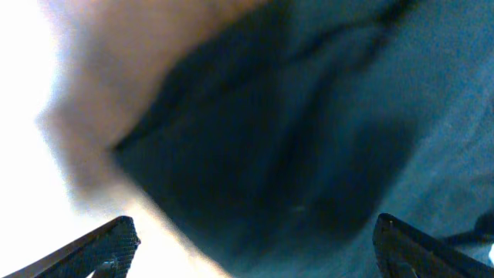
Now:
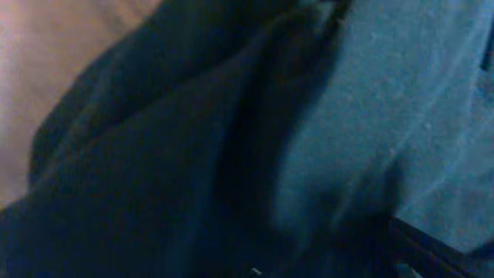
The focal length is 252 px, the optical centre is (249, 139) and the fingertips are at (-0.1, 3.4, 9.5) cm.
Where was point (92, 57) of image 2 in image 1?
[198, 38]
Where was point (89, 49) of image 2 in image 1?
[196, 32]
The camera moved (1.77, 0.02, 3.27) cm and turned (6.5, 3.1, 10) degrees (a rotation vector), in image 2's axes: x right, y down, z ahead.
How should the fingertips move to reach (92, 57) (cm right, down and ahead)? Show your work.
In image 1: (198, 38)
Lens distortion: small
With the camera's turn undone = (198, 38) rotated by (-6.5, -3.1, -10) degrees = (172, 80)
Disparity in x = 172 - 92 = 80 px
Pixels from centre = 172 - 249 = -77 px
Depth = (focal length · move right - pixels from centre · move ahead) / disparity = (252 · 1.77 - (-77) · 3.27) / 80 = (446.04 - (-251.79)) / 80 = 697.83 / 80 = 8.7 cm
Right of the camera = (x - centre x) · depth / focal length = (92 - 249) · 8.7 / 252 = -5.4 cm
Down from the camera = (y - centre y) · depth / focal length = (57 - 139) · 8.7 / 252 = -2.8 cm
From the fingertips = (right, down, depth) - fingertips = (-5.4, -2.8, 8.7) - (-0.1, 3.4, 9.5) = (-5.3, -6.2, -0.8) cm
Between the fingers? no
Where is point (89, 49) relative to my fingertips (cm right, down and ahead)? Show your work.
In image 1: (196, 32)
Lens distortion: small
With the camera's turn undone = (196, 32) rotated by (-6.5, -3.1, -10) degrees = (169, 74)
Disparity in x = 169 - 89 = 80 px
Pixels from centre = 169 - 249 = -80 px
Depth = (focal length · move right - pixels from centre · move ahead) / disparity = (252 · 1.77 - (-80) · 3.27) / 80 = (446.04 - (-261.6)) / 80 = 707.64 / 80 = 8.8 cm
Right of the camera = (x - centre x) · depth / focal length = (89 - 249) · 8.8 / 252 = -5.6 cm
Down from the camera = (y - centre y) · depth / focal length = (49 - 139) · 8.8 / 252 = -3.1 cm
From the fingertips = (right, down, depth) - fingertips = (-5.6, -3.1, 8.8) - (-0.1, 3.4, 9.5) = (-5.5, -6.5, -0.7) cm
Between the fingers? no
